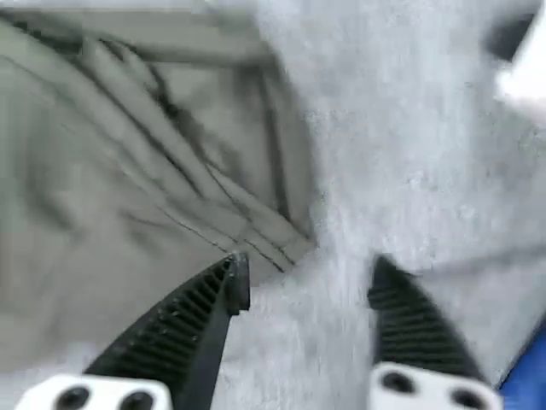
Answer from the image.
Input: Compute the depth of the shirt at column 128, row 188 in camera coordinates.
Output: 0.203 m
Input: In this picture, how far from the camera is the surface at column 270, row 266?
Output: 0.220 m
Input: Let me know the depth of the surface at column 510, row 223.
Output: 0.253 m
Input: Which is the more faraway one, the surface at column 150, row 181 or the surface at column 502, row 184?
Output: the surface at column 502, row 184
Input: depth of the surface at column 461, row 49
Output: 0.246 m
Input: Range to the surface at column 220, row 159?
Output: 0.211 m
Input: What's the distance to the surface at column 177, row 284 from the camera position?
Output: 0.211 m
